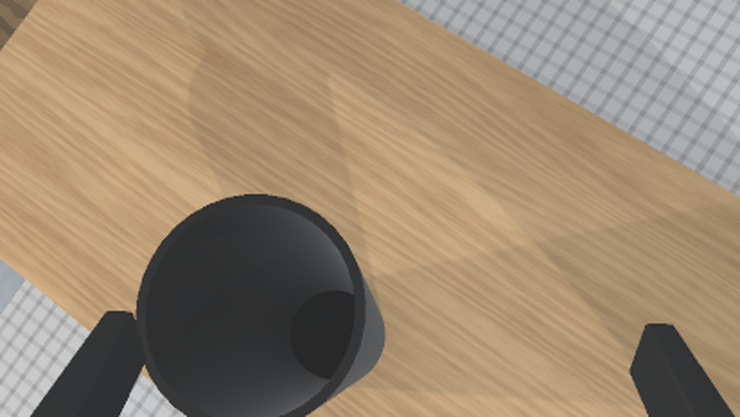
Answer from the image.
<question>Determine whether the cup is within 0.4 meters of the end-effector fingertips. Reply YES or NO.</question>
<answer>YES</answer>
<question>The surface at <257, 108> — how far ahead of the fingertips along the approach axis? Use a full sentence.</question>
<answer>Depth-wise, along the approach, the surface at <257, 108> lies in front of the fingers by 0.217 meters.</answer>
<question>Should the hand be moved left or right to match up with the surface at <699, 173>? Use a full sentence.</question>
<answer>To line up with the surface at <699, 173>, the gripper must shift right.</answer>
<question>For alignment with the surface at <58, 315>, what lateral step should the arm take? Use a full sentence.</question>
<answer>The side offset from the fingertips to the surface at <58, 315> works out to 0.165 meters left.</answer>
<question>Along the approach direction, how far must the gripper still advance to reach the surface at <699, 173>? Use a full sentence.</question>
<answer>In the pointing direction, the distance still to close between the jaws and the surface at <699, 173> is 0.173 meters.</answer>
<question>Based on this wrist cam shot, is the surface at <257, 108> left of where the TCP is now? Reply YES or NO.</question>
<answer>YES</answer>
